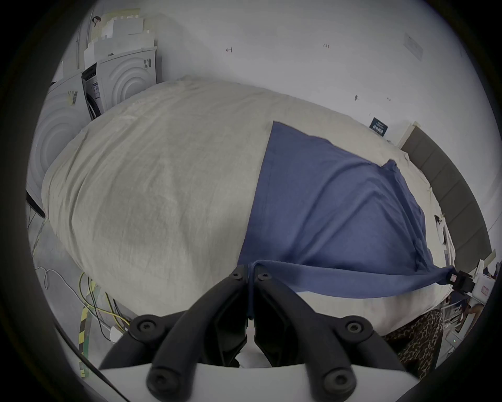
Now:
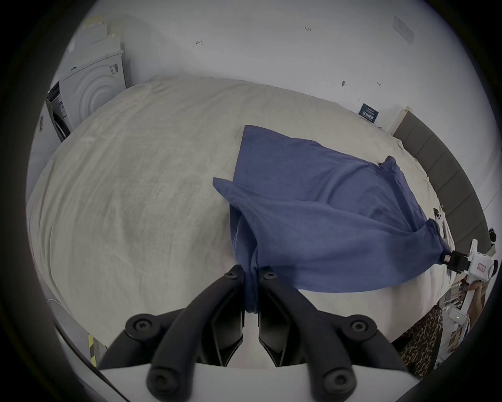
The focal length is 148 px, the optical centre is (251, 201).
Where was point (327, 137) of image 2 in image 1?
[337, 140]
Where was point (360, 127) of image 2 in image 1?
[369, 137]
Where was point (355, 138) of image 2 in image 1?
[363, 144]
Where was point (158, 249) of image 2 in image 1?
[204, 191]
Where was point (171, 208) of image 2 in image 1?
[216, 167]
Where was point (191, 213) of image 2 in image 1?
[233, 171]
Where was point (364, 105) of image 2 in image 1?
[374, 119]
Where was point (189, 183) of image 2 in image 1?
[231, 153]
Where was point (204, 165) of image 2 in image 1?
[242, 143]
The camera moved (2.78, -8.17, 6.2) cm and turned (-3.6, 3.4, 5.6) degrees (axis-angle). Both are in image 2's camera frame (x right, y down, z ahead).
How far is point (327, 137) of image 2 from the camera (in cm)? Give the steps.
Same point in image 1: (337, 140)
Lens distortion: too large to triangulate
Depth ≈ 38.0 cm
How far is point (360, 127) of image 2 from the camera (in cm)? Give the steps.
Same point in image 1: (369, 137)
Lens distortion: too large to triangulate
Depth ≈ 57.3 cm
